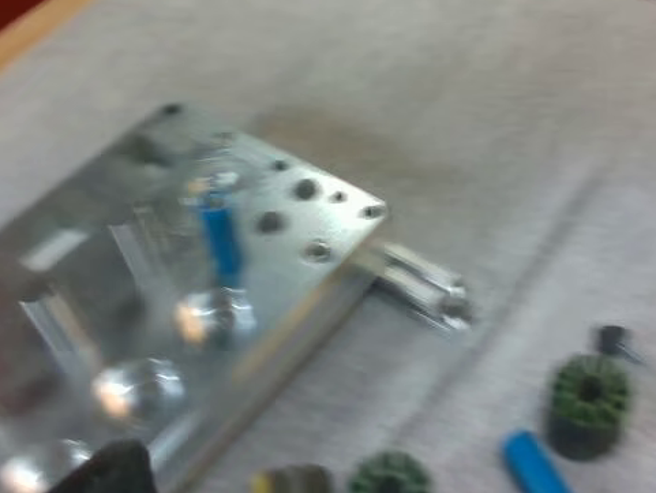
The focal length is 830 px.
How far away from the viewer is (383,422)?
1.389 ft

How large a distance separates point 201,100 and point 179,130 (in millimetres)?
105

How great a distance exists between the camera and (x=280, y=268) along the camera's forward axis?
1.400ft

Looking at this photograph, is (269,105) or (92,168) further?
(269,105)

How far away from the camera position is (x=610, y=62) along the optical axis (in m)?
0.579

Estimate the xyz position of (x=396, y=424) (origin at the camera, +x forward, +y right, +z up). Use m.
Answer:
(0.422, 0.035, -0.090)

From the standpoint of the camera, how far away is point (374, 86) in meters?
0.593

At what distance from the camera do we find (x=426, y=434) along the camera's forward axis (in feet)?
1.365

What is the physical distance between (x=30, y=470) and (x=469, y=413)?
0.206 meters

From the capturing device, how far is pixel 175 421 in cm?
38.2

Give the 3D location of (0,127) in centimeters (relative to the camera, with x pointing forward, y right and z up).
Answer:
(61.1, -23.2, 8.5)

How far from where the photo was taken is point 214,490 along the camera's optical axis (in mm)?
412

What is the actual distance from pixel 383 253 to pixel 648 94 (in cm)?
23.5

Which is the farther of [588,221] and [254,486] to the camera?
[588,221]

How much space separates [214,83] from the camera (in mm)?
615

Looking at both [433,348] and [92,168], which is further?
[92,168]

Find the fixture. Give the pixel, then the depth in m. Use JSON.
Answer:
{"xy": [132, 303], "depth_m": 0.429}

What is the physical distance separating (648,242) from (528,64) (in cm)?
17.6
